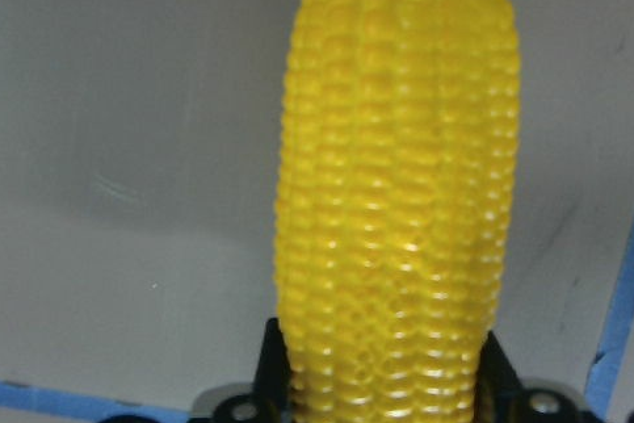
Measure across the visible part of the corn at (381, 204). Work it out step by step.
Physical size ≈ 4.8 cm
Opposite edges: (278, 197), (508, 214)
Size in the image = √((508 - 278)² + (214 - 197)²) = 231 px
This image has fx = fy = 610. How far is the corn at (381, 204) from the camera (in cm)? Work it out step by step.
Distance = focal length × physical size / size in the image = 610 × 4.8 / 231 = 12.7 cm
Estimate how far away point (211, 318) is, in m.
0.211
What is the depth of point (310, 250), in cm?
12.2
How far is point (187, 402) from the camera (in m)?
0.215
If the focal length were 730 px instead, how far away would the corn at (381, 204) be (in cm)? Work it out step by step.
Distance = focal length × physical size / size in the image = 730 × 4.8 / 231 = 15.2 cm
